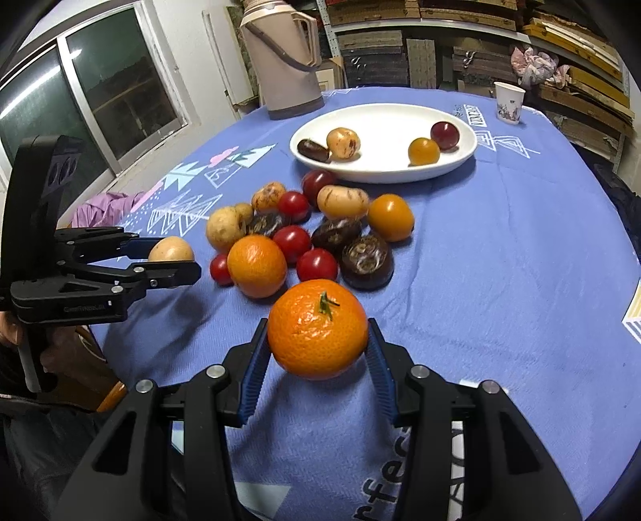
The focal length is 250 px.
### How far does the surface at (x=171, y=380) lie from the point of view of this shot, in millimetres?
155

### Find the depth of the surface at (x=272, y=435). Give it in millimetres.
118

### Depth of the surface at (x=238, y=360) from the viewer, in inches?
3.3

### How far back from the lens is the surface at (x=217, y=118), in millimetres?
1333

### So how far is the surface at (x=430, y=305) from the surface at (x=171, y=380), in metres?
0.204

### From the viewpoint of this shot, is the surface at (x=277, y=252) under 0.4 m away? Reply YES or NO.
YES

